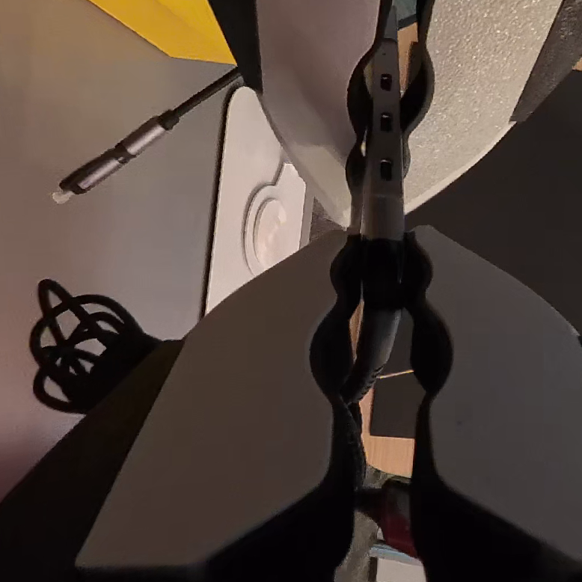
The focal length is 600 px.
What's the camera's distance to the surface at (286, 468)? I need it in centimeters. 7.6 cm
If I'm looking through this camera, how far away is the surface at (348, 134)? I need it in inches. 5.8 in
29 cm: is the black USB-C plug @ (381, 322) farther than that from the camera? No
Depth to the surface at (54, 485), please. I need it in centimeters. 7.9 cm
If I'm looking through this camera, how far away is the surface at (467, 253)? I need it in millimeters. 114 mm
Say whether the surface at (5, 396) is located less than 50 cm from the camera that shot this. Yes
